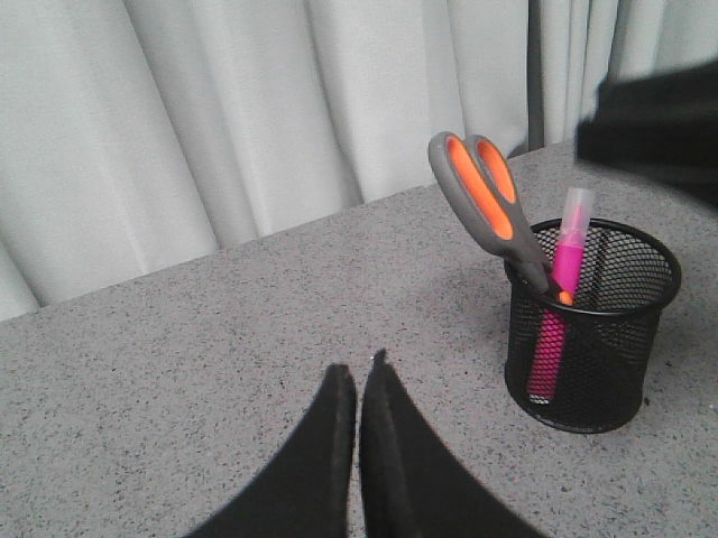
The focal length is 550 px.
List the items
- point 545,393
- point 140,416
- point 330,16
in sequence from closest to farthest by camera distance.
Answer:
point 545,393 → point 140,416 → point 330,16

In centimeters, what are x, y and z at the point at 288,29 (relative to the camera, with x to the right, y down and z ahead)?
(-5.8, -17.9, 45.7)

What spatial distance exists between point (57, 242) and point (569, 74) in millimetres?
532

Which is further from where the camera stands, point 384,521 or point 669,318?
point 669,318

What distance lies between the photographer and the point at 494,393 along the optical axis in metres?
0.354

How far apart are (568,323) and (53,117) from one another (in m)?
0.381

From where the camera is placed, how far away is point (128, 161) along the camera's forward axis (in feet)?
1.433

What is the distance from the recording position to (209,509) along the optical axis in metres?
0.310

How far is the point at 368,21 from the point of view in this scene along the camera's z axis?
474mm

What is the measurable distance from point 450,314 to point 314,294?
11.3 cm

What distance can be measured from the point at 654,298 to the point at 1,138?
46.0cm

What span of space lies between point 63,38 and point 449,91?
33.5 cm

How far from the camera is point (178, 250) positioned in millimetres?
503

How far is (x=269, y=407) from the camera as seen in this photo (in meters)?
0.364

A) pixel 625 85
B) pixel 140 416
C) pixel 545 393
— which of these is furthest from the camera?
pixel 140 416

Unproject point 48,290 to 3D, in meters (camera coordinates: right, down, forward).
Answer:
(-0.279, 0.040, 0.500)

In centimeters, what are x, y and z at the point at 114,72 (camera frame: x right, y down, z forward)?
(-17.6, -12.5, 40.1)

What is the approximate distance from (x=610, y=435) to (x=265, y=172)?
339 mm

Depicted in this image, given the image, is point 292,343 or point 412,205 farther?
point 412,205

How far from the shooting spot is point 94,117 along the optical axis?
40.5cm

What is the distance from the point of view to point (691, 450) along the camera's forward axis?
1.013ft

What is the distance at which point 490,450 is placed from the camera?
1.055ft

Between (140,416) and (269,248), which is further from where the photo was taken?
(269,248)
